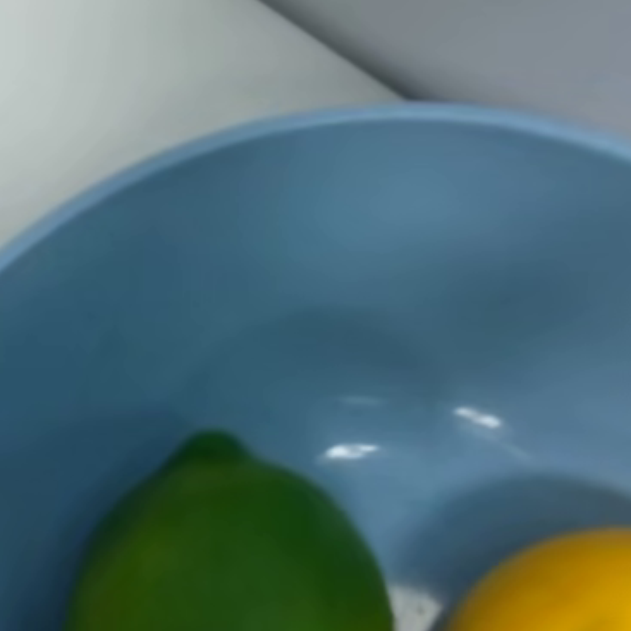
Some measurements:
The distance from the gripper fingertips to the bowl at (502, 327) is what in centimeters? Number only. 11.6
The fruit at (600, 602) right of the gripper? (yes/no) yes
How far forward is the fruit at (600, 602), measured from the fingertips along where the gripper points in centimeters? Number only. 3.8
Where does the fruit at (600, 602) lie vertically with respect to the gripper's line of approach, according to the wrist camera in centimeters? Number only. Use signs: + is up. -4.2
